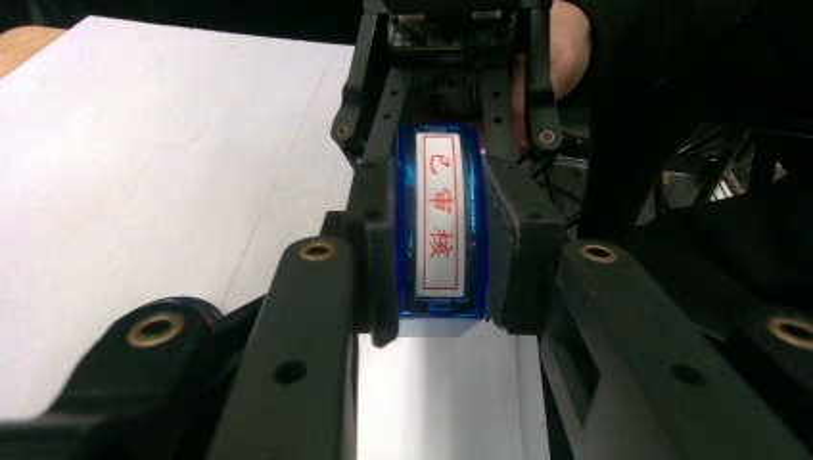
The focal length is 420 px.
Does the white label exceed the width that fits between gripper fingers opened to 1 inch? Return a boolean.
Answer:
false
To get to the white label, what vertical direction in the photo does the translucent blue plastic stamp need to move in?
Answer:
up
